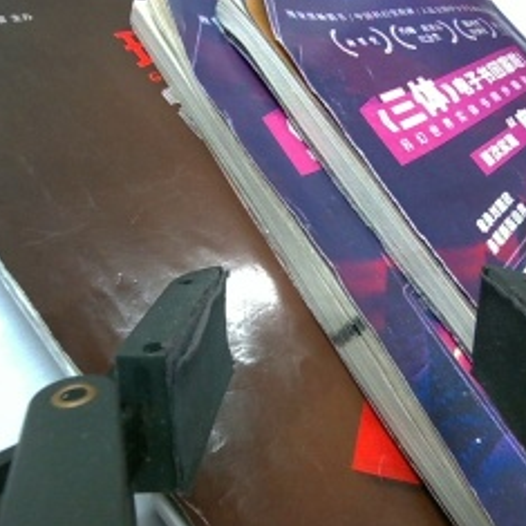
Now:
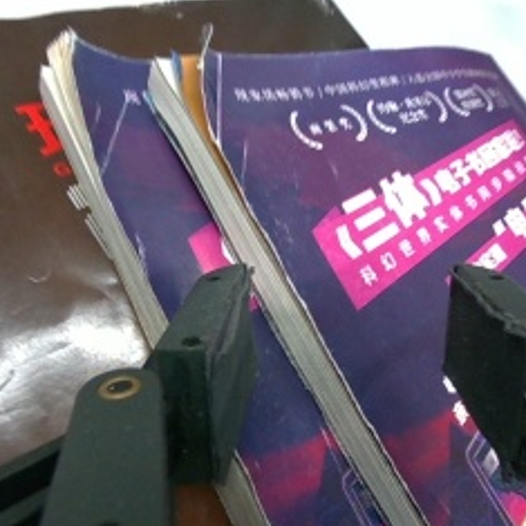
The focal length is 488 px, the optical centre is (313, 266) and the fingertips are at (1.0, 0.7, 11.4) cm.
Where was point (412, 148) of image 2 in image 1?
[431, 61]
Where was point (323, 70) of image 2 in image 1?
[351, 2]
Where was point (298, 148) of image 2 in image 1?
[340, 54]
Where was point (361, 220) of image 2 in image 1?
[396, 108]
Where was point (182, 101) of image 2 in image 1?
[248, 15]
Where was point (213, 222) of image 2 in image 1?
[280, 108]
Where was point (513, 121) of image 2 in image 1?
[515, 47]
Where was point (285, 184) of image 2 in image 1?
[334, 76]
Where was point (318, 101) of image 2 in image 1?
[350, 23]
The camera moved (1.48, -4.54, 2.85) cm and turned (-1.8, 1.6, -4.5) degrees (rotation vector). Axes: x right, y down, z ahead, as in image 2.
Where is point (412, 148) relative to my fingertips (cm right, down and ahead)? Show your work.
In image 1: (431, 61)
Lens distortion: small
Without the rotation = (431, 61) rotated by (1.8, -1.6, 4.5) degrees = (435, 54)
Disparity in y = 54 - 148 = -94 px
Pixels from centre = 54 - 266 = -212 px
Depth = (focal length * move down - pixels from centre * move ahead) / disparity = (488 * (-4.54) - (-212) * 2.85) / (-94) = (-2215.52 - (-604.2)) / (-94) = -1611.32 / (-94) = 17.1 cm
Right of the camera = (x - centre x) * depth / focal length = (412 - 313) * 17.1 / 488 = 3.5 cm
Down from the camera = (y - centre y) * depth / focal length = (148 - 266) * 17.1 / 488 = -4.1 cm
Offset = (right, down, depth) - fingertips = (3.5, -4.1, 17.1) - (1.0, 0.7, 11.4) = (2.5, -4.8, 5.7) cm
Would the fingertips close on that exact spot? no
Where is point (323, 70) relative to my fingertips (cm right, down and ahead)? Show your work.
In image 1: (351, 2)
Lens distortion: small
Without the rotation = (351, 2) rotated by (1.8, -1.6, 4.5) degrees = (359, -14)
Disparity in y = -14 - 70 = -84 px
Pixels from centre = -14 - 266 = -280 px
Depth = (focal length * move down - pixels from centre * move ahead) / disparity = (488 * (-4.54) - (-280) * 2.85) / (-84) = (-2215.52 - (-798)) / (-84) = -1417.52 / (-84) = 16.9 cm
Right of the camera = (x - centre x) * depth / focal length = (323 - 313) * 16.9 / 488 = 0.3 cm
Down from the camera = (y - centre y) * depth / focal length = (70 - 266) * 16.9 / 488 = -6.8 cm
Offset = (right, down, depth) - fingertips = (0.3, -6.8, 16.9) - (1.0, 0.7, 11.4) = (-0.7, -7.5, 5.5) cm
Would the fingertips close on that exact spot? no
